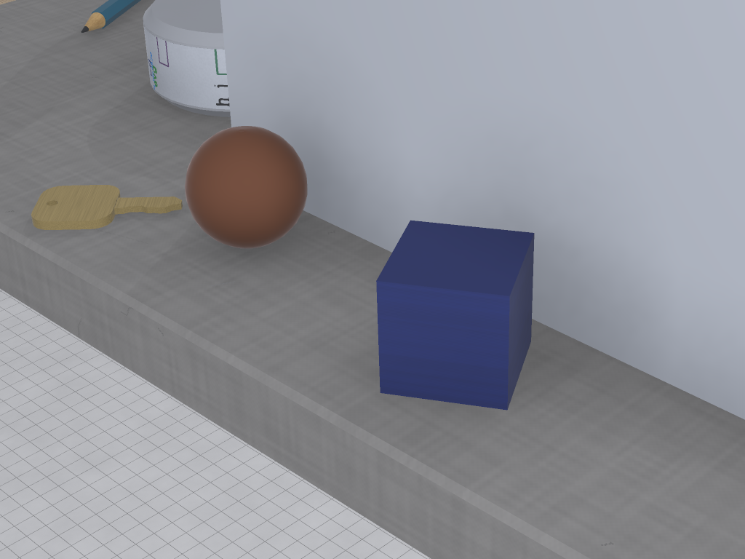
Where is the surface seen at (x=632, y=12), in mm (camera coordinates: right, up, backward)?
(65, 66, -345)

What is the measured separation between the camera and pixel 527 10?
37.0 cm

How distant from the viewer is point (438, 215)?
42.8 cm

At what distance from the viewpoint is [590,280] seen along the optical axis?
390mm

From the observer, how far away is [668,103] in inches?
13.65

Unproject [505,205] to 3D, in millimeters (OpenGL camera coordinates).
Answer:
(39, 22, -404)

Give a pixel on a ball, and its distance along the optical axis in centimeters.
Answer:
(246, 187), 43.3 centimeters

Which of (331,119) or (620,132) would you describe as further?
(331,119)

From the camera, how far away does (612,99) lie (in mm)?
360

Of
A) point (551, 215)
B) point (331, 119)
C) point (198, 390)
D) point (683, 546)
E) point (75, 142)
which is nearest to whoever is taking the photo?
point (683, 546)

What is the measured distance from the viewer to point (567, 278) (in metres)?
0.40

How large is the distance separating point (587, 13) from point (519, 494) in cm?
12.3

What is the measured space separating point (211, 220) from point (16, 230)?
7.9cm

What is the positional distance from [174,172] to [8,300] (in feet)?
6.08

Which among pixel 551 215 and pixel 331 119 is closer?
pixel 551 215

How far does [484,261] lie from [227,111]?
0.681 ft

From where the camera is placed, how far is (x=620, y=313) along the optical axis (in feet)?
1.26

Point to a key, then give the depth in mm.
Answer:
[92, 207], 481 mm

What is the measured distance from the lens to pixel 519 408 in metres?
0.37
